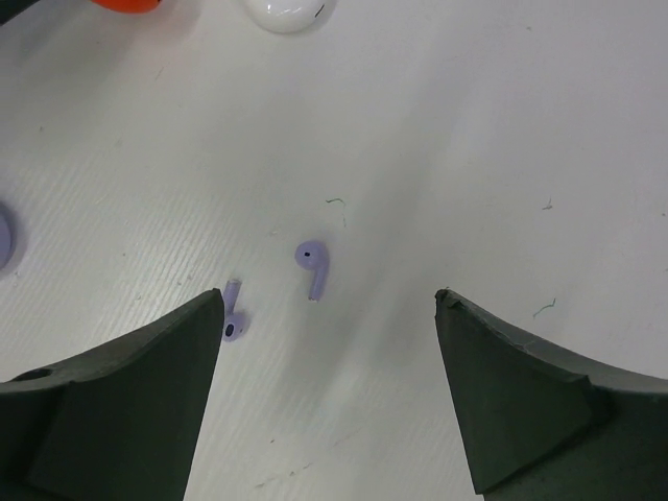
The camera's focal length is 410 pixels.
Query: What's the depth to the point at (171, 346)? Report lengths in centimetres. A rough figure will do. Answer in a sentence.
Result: I'd say 10 cm.
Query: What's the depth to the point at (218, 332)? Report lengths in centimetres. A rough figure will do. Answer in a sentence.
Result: I'd say 14 cm.
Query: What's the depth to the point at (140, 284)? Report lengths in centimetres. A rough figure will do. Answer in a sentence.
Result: I'd say 22 cm.
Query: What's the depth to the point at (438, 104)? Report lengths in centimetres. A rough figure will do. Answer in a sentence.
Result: I'd say 23 cm.
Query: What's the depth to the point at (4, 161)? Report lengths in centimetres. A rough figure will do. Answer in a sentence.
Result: I'd say 22 cm.
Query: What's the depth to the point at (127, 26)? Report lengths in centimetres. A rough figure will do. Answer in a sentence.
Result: I'd say 23 cm.
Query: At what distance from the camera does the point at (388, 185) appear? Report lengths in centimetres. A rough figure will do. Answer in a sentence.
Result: It's about 23 cm away.
